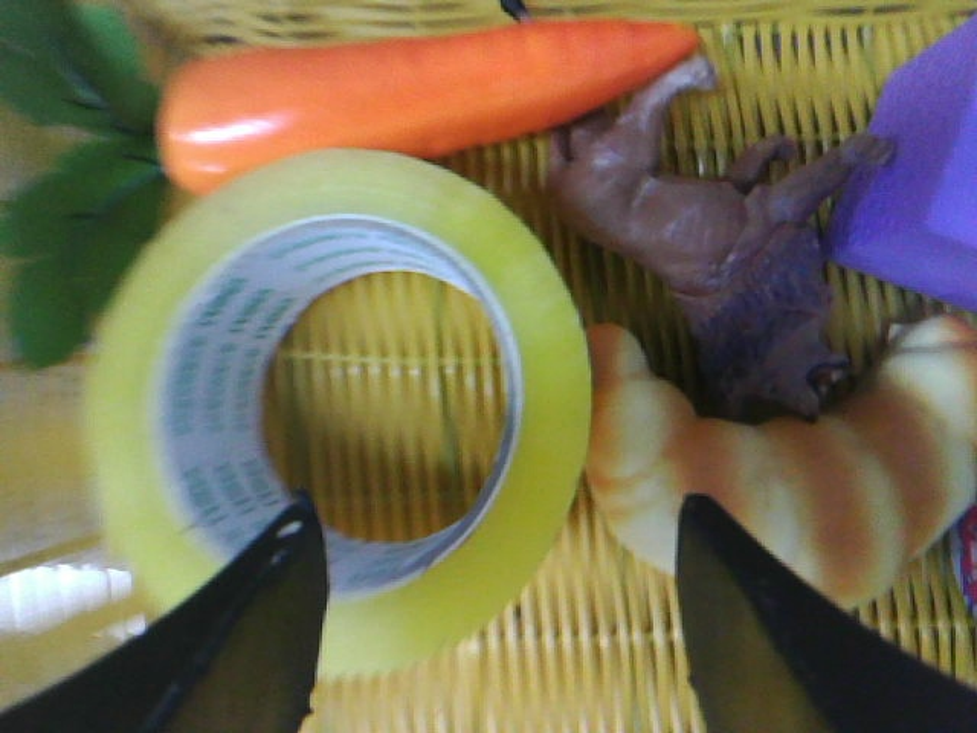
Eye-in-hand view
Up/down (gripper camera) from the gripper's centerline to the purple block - Up.
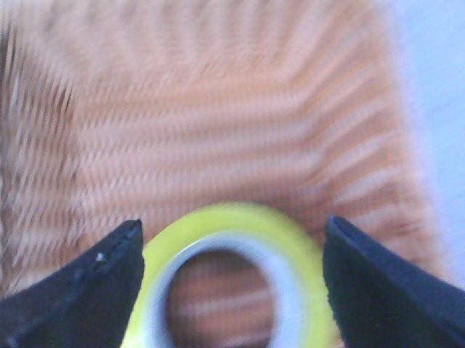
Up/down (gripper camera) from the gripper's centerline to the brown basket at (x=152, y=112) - Up.
